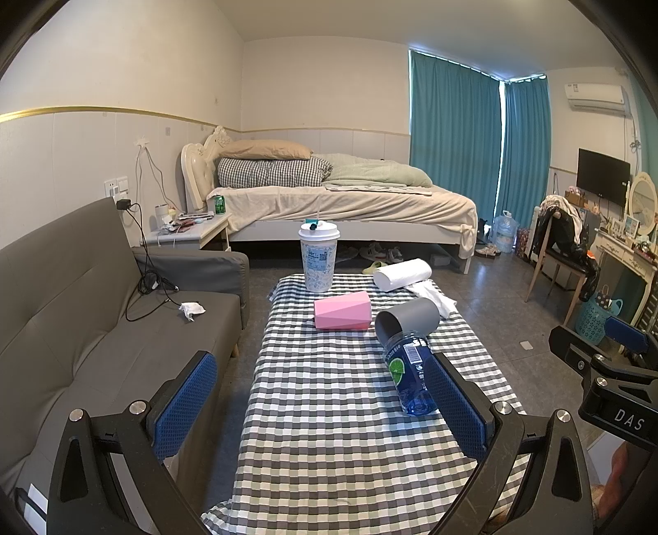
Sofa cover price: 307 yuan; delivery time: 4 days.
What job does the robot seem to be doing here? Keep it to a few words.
Probably sorting or tidying tabletop items
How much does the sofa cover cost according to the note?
The sofa cover costs 307 yuan.
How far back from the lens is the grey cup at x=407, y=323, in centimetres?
36.9
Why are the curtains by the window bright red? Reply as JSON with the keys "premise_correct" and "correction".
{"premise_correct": false, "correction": "The curtains are teal blue, not bright red."}
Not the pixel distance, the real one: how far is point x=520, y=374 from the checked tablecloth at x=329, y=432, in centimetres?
115.5
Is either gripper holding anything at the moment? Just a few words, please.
Nothing clearly held
